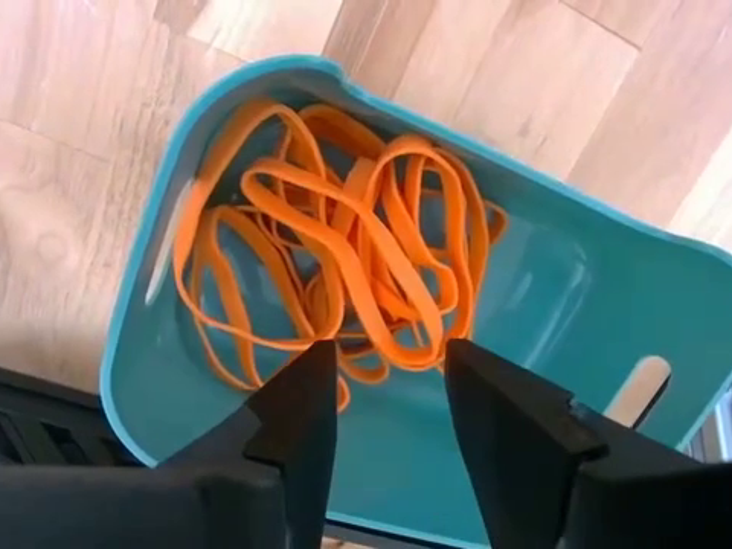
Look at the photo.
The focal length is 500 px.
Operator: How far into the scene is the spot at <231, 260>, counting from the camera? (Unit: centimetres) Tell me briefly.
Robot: About 15.5 centimeters.
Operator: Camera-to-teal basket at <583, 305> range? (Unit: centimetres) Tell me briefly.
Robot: Approximately 18.5 centimeters.
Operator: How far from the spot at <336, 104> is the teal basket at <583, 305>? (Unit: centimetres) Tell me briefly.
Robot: Estimated: 11.8 centimeters.
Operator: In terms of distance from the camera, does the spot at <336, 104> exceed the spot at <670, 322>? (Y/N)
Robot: N.
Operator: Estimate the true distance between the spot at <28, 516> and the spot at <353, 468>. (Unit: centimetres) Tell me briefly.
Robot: Estimated: 12.3 centimeters.
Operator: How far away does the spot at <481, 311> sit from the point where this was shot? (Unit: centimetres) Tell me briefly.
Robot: About 18.5 centimeters from the camera.
